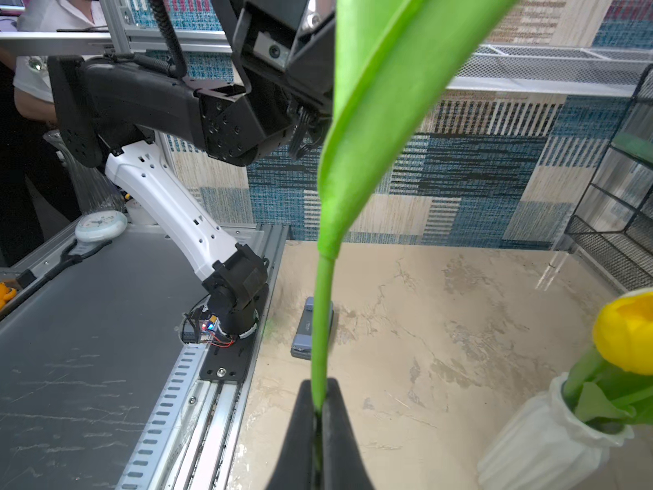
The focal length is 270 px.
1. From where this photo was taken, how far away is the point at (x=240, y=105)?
about 0.244 meters
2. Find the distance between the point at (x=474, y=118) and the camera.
about 0.597 meters
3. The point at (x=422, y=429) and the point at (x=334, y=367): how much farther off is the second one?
about 0.064 meters
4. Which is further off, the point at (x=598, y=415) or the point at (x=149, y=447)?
the point at (x=149, y=447)
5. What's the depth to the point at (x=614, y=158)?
about 0.609 meters
